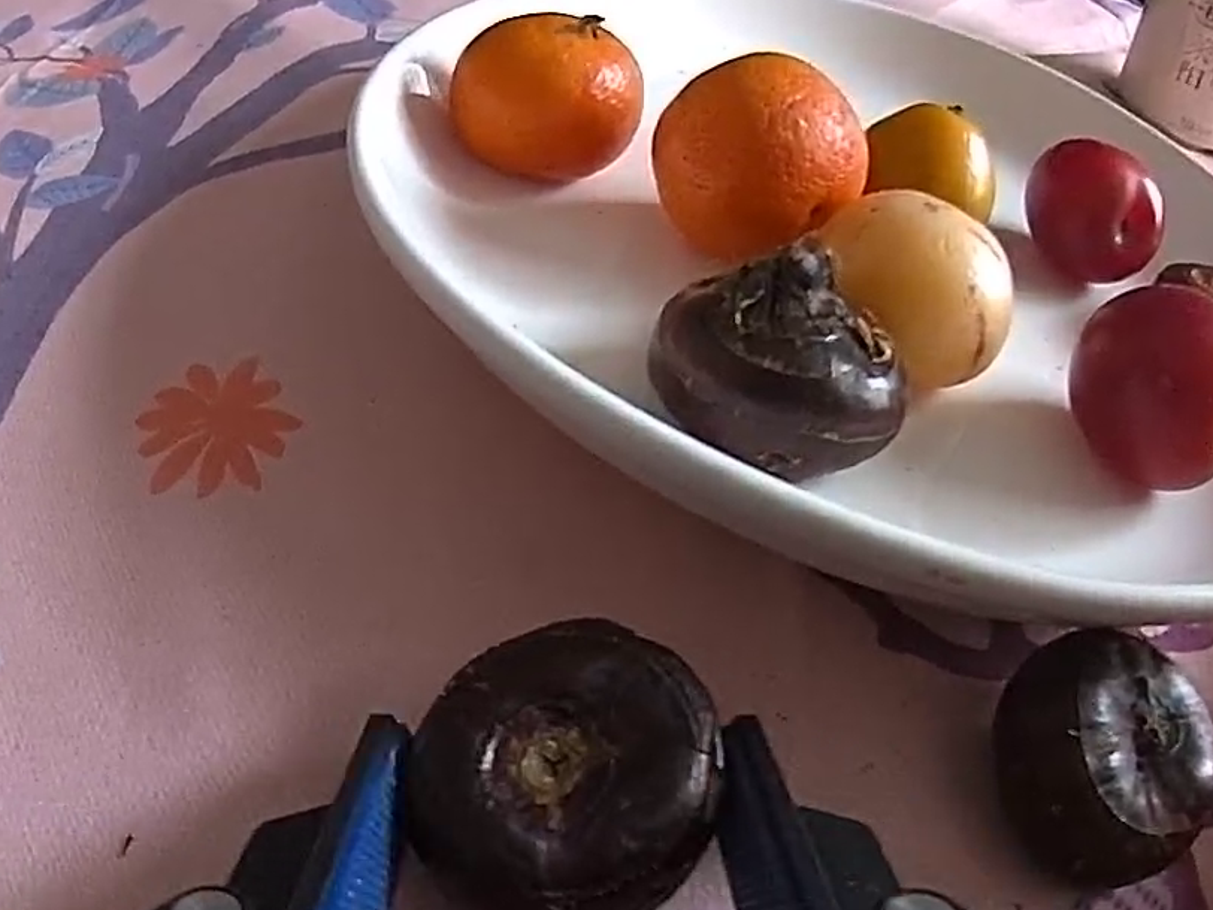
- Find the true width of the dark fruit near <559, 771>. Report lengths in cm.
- 3.8 cm.
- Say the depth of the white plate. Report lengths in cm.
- 15.7 cm.
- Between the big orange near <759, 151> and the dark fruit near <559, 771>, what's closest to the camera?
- The dark fruit.
